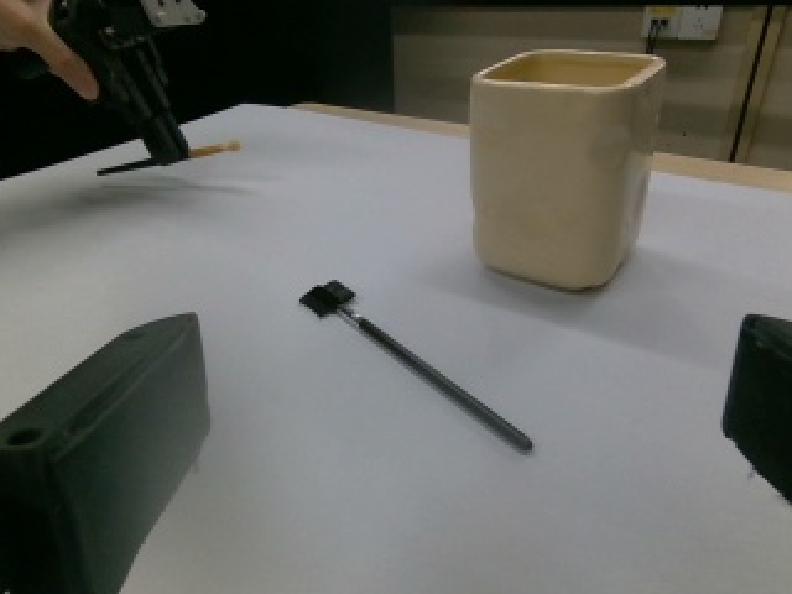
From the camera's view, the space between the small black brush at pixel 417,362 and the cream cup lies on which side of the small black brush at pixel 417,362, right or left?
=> Right.
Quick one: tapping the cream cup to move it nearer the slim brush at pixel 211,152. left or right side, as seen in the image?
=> Right.
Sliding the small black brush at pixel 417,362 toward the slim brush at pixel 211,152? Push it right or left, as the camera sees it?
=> Left.
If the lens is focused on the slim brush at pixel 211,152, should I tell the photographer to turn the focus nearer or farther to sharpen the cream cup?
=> Nearer.
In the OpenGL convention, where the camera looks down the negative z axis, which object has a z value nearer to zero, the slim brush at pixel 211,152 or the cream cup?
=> The cream cup.
